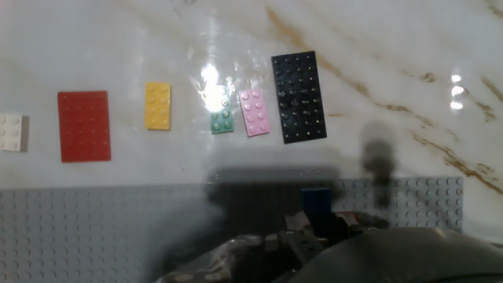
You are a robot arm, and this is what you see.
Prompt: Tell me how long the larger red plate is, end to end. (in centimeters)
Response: End to end, the larger red plate spans about 4.7 centimeters.

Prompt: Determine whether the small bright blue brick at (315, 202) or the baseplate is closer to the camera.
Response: Weighing the small bright blue brick at (315, 202) against the baseplate for camera distance, the nearer is the small bright blue brick.

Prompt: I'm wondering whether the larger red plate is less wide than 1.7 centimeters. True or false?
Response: false

